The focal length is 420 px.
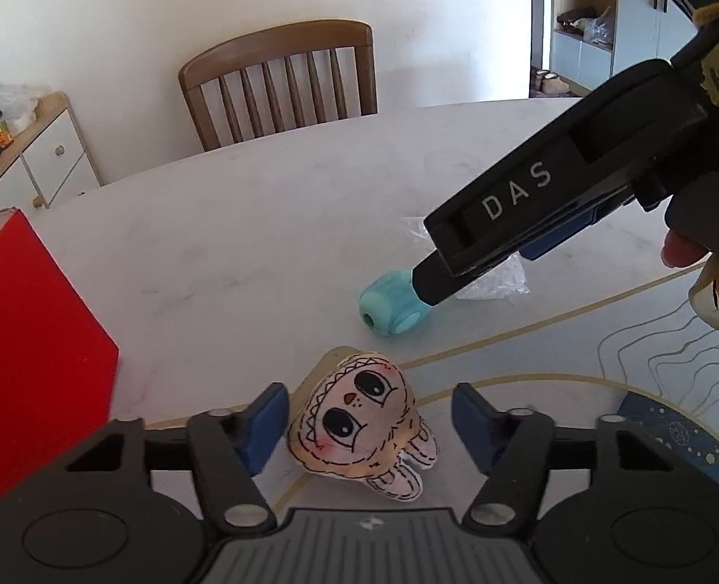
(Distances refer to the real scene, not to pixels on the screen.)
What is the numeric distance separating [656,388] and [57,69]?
1231 mm

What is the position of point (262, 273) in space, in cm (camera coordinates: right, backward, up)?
(-6.0, -25.8, 1.1)

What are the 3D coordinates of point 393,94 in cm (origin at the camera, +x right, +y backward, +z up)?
(9.1, -106.4, 54.1)

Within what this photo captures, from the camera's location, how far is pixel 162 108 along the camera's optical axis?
36.04 inches

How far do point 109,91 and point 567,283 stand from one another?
1092mm

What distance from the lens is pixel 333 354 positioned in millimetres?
185

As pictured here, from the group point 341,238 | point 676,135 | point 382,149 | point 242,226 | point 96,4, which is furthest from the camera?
point 96,4

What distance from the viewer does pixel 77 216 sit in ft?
1.180

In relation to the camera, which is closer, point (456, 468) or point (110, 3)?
point (456, 468)

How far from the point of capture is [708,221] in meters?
0.099

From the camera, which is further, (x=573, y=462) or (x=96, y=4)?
(x=96, y=4)

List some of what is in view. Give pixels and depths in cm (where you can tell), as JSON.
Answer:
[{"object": "tall red cardboard box", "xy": [10, 366]}, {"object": "small teal plastic cylinder-shaped toy", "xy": [389, 308], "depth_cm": 19.9}]

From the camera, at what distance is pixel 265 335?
22.2cm

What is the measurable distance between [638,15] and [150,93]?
2.318 m

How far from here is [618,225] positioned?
0.822ft

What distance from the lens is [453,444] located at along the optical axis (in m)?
0.166

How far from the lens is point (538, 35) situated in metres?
2.358

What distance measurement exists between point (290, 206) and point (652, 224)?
27.0 cm
